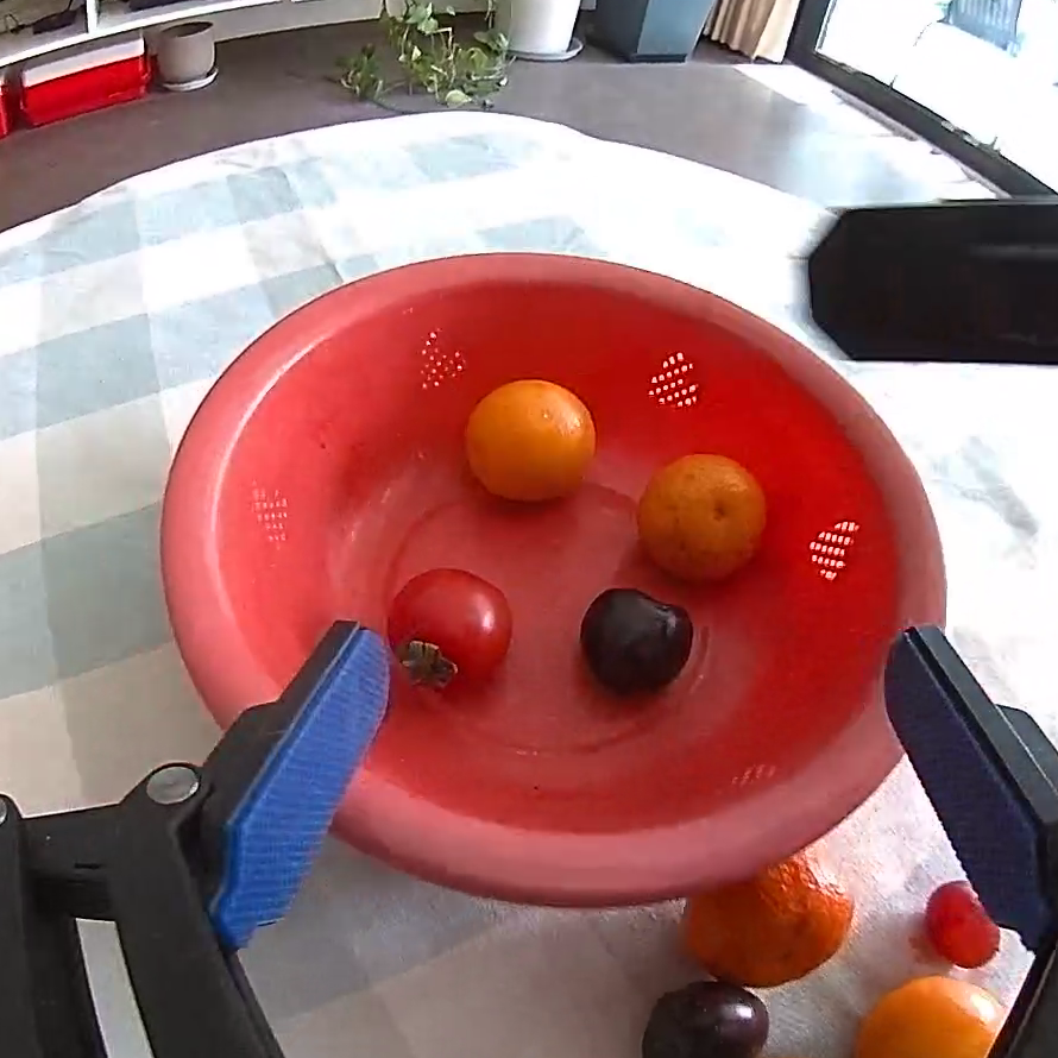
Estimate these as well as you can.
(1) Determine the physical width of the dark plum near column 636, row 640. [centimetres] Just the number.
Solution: 3.1
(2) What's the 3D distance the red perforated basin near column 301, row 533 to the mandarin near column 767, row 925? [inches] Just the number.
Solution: 6.3
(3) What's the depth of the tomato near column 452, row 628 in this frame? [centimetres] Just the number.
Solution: 17.9
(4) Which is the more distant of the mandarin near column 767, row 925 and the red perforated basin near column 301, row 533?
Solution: red perforated basin
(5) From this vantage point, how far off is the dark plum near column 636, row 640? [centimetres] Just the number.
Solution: 19.4
